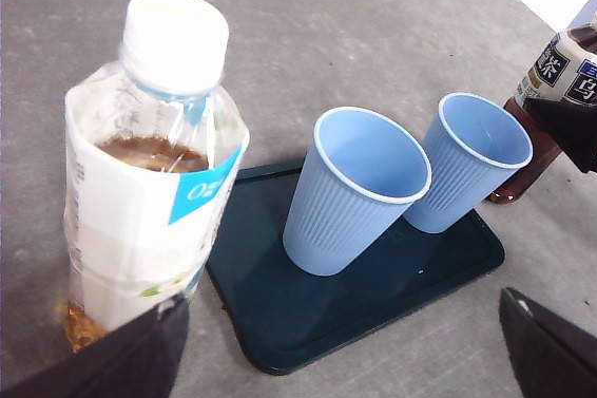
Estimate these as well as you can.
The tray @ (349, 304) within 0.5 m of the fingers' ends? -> yes
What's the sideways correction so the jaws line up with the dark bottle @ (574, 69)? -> right: 0.183 m
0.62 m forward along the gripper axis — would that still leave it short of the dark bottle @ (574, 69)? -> no
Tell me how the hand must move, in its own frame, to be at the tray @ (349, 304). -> right: 0.002 m, down: 0.135 m, forward: 0.200 m
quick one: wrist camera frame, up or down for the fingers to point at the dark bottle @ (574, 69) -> up
